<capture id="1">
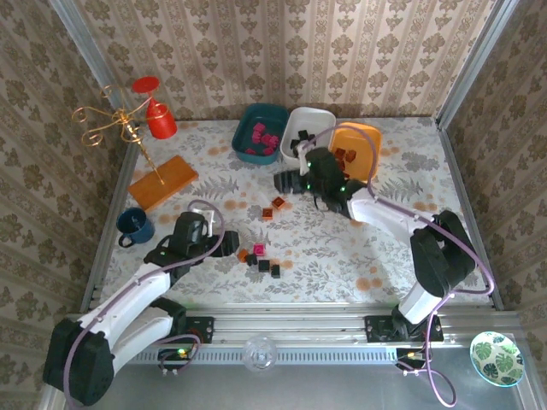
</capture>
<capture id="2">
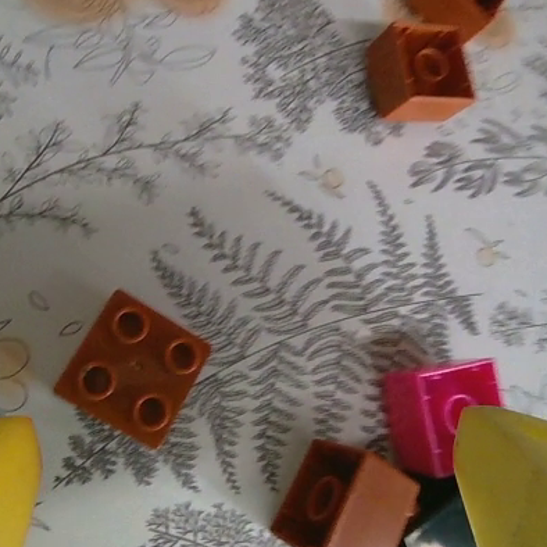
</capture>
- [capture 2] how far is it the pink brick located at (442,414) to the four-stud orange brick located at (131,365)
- 9.9 cm
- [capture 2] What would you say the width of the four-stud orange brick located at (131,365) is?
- 3.1 cm
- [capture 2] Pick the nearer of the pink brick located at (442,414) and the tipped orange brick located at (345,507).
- the tipped orange brick
